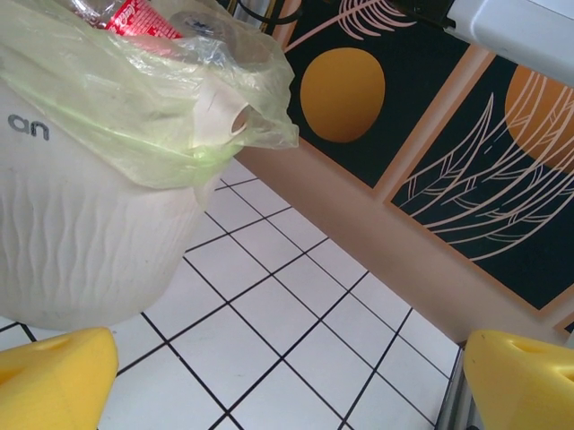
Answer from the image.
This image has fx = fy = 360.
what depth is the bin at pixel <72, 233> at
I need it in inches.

Approximately 10.6 in.

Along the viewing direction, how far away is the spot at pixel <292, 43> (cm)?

It's roughly 71.2 cm from the lens.

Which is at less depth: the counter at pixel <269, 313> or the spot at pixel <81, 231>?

The spot at pixel <81, 231> is in front.

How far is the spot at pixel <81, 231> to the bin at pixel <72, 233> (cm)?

That's roughly 0.6 cm.

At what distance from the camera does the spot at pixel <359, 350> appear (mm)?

Estimated at 504 mm.

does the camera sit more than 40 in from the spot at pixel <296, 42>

no

